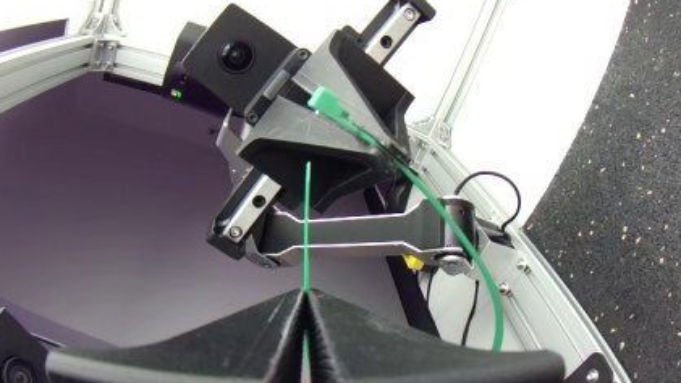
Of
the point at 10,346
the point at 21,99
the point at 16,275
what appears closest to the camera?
the point at 10,346

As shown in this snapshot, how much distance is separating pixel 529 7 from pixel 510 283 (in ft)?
1.651

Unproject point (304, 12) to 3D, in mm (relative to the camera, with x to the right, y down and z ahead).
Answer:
(-65, -356, 665)

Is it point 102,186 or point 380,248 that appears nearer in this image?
point 380,248

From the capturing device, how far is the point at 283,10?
65.9 centimetres

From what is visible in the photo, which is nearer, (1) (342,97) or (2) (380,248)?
(1) (342,97)

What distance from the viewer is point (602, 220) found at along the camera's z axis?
1.121ft

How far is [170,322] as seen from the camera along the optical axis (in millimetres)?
1258

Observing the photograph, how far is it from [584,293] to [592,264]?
3.4cm

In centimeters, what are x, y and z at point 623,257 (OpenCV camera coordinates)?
(30.2, 6.7, 30.0)

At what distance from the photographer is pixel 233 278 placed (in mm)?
1596

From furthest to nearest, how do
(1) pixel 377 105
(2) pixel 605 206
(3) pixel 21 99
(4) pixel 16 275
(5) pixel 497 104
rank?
(4) pixel 16 275, (5) pixel 497 104, (3) pixel 21 99, (2) pixel 605 206, (1) pixel 377 105

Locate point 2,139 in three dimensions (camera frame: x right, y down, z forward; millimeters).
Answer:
(-1936, -320, 1437)

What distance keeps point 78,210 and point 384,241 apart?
1611 millimetres

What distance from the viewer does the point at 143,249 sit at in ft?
4.792

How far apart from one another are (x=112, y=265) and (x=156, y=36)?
1084 mm

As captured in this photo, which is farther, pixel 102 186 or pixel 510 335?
pixel 102 186

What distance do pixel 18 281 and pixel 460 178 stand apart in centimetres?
153.0

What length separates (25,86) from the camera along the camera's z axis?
0.391m

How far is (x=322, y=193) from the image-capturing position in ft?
0.528

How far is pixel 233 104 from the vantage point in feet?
0.595

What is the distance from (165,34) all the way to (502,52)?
67.2 cm

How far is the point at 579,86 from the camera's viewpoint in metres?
0.427
